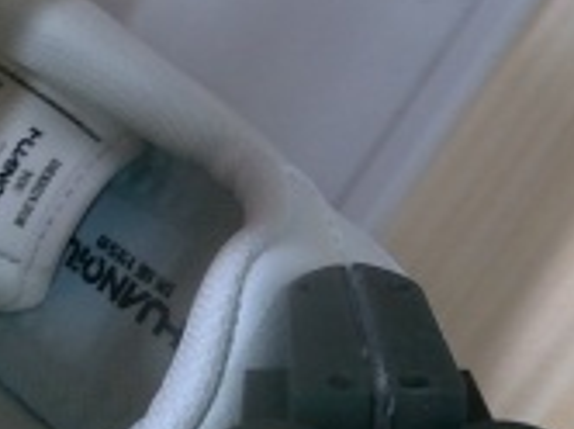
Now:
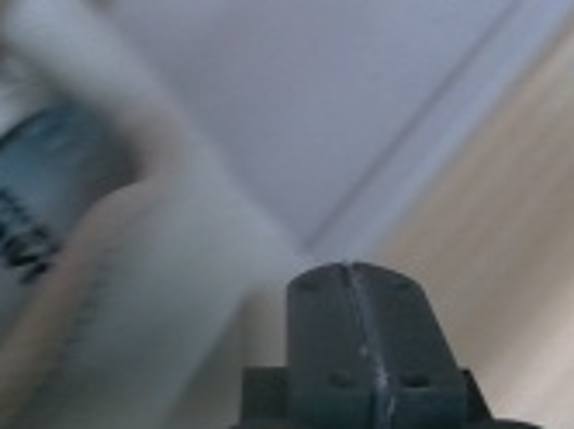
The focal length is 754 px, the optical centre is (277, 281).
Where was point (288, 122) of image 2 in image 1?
[293, 116]
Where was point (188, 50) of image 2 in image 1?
[195, 59]
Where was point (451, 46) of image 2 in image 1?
[437, 25]
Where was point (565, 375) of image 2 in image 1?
[571, 325]
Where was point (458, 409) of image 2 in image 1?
on the gripper
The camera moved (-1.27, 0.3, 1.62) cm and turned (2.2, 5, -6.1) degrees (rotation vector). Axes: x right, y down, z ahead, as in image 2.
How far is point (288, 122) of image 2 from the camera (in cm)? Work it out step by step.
Same point in image 1: (293, 116)
Lens distortion: small
Without the rotation = (293, 116) rotated by (-2.2, -5, 6.1) degrees = (243, 145)
Disparity in x = 243 − 288 = -45 px
Pixels from centre = 243 − 277 = -34 px
Depth = (focal length × move right − pixels from centre × move ahead) ÷ disparity = (754 × (-1.27) − (-34) × 1.62) ÷ (-45) = (-957.58 − (-55.08)) ÷ (-45) = -902.5 ÷ (-45) = 20.1 cm
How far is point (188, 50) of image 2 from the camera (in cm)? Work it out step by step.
Same point in image 1: (195, 59)
Lens distortion: small
Without the rotation = (195, 59) rotated by (-2.2, -5, 6.1) degrees = (152, 77)
Disparity in x = 152 − 188 = -36 px
Pixels from centre = 152 − 277 = -125 px
Depth = (focal length × move right − pixels from centre × move ahead) ÷ disparity = (754 × (-1.27) − (-125) × 1.62) ÷ (-36) = (-957.58 − (-202.5)) ÷ (-36) = -755.08 ÷ (-36) = 21.0 cm
